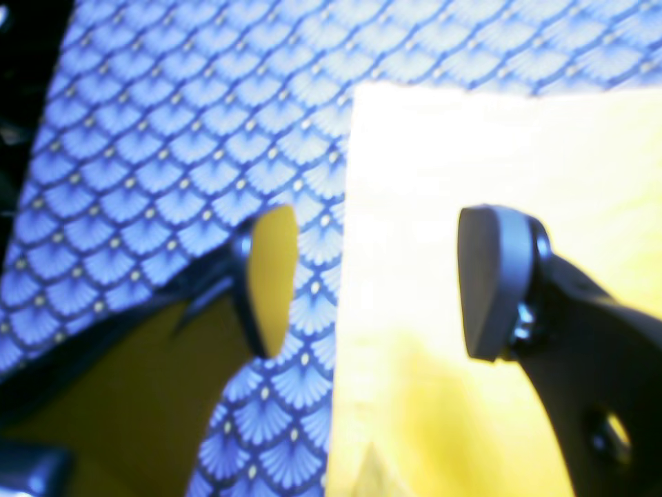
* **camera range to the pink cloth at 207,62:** not in this picture
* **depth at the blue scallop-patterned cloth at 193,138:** 10 in
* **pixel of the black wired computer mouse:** black wired computer mouse not found
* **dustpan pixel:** dustpan not visible
